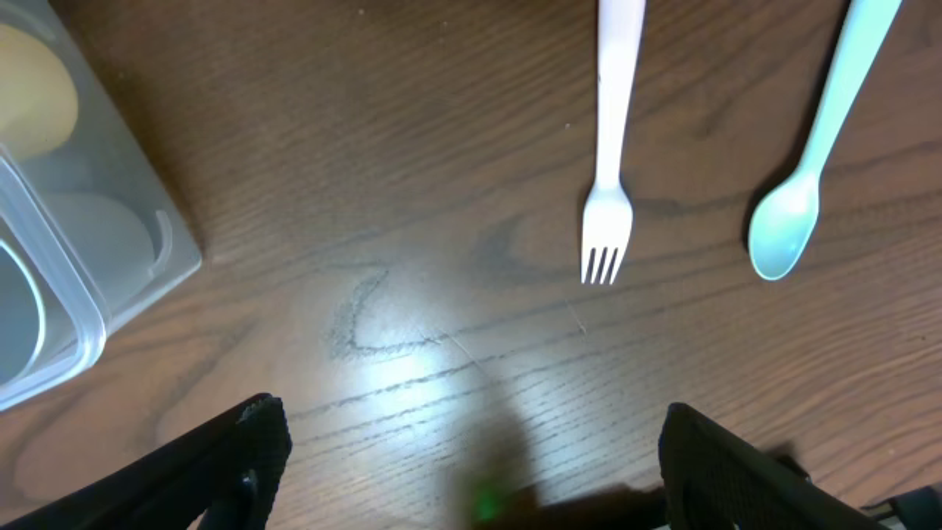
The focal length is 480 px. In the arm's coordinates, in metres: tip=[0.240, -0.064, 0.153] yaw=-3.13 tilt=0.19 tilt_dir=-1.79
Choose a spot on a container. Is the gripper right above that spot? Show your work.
Container: pixel (99, 251)
Where the gripper would land: (454, 254)
Offset right in the picture ≈ -0.141 m
Offset up in the picture ≈ 0.017 m
Picture right, in the arm's axes = (cos(yaw), sin(yaw)) = (cos(-3.13), sin(-3.13)) = (-1.000, -0.012)
Picture up, in the arm's axes = (-sin(yaw), cos(yaw)) = (0.012, -1.000)
Move = offset right · picture right + offset up · picture up = -0.141 · (-1.000, -0.012) + 0.017 · (0.012, -1.000) = (0.141, -0.015) m
Goal = tip + move = (0.240, -0.064) + (0.141, -0.015) = (0.381, -0.079) m
Length of the move = √(0.141² + (-0.015)²) = 0.142 m
Lined up (within 0.02 m)? 0.142 ≥ 0.02, so no
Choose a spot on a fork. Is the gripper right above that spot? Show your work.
Fork: pixel (607, 214)
Where the gripper would land: (454, 254)
Offset right in the picture ≈ 0.077 m
Offset up in the picture ≈ 0.023 m
Picture right, in the arm's axes = (cos(yaw), sin(yaw)) = (cos(-3.13), sin(-3.13)) = (-1.000, -0.012)
Picture up, in the arm's axes = (-sin(yaw), cos(yaw)) = (0.012, -1.000)
Move = offset right · picture right + offset up · picture up = 0.077 · (-1.000, -0.012) + 0.023 · (0.012, -1.000) = (-0.077, -0.024) m
Goal = tip + move = (0.240, -0.064) + (-0.077, -0.024) = (0.163, -0.088) m
Length of the move = √((-0.077)² + (-0.024)²) = 0.081 m
Lined up (within 0.02 m)? 0.081 ≥ 0.02, so no
